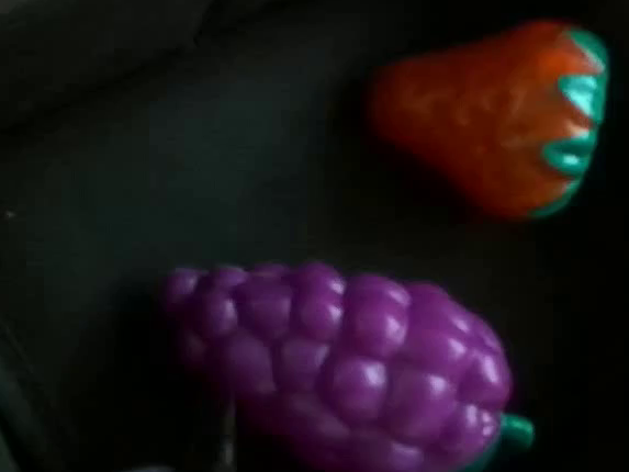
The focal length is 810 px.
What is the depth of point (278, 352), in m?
0.159
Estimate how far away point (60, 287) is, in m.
0.175
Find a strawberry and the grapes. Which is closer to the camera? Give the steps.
Strawberry: pixel (483, 123), depth ≈ 18.6 cm
Grapes: pixel (350, 374), depth ≈ 15.7 cm
Compare the depths: 15.7 < 18.6
Closer to the camera: grapes
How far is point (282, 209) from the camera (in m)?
0.192
